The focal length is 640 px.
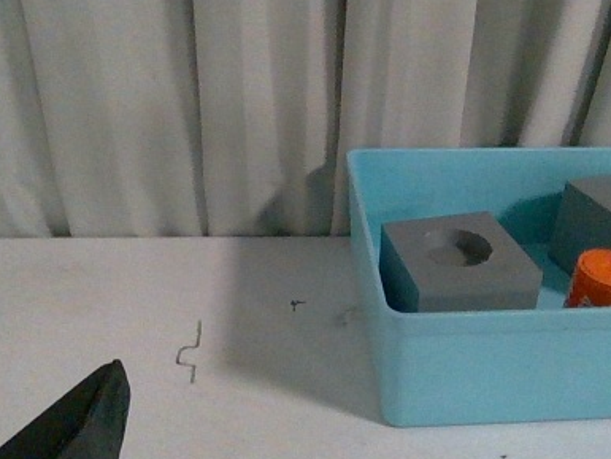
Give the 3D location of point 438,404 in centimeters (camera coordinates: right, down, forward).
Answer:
(8.7, 11.4, 40.9)

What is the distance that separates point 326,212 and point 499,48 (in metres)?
0.216

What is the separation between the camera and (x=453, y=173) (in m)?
0.575

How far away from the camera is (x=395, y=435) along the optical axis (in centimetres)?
42.1

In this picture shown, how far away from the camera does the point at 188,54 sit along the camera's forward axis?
0.529 metres

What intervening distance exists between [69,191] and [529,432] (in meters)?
0.449

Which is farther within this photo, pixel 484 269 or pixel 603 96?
pixel 603 96

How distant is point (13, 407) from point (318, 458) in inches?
8.63

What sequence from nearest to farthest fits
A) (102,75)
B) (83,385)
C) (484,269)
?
(83,385)
(484,269)
(102,75)

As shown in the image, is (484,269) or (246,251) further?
(246,251)

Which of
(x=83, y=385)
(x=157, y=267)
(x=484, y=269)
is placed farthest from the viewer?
(x=157, y=267)

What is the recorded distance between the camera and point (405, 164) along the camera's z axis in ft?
1.862

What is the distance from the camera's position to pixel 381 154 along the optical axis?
562 mm

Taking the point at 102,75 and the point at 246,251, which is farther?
the point at 246,251

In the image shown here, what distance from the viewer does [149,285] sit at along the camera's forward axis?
56.7 centimetres

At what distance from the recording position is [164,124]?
56.5cm

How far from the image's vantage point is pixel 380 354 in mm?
406

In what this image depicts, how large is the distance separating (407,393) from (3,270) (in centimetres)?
39.6

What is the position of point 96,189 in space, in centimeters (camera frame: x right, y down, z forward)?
(-19.7, -3.7, 60.0)

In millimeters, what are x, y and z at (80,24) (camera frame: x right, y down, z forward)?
(-179, -163, 506)

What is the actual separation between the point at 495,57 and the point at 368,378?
11.75 inches

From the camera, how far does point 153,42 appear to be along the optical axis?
52.0 cm

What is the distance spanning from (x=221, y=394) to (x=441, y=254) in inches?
7.49
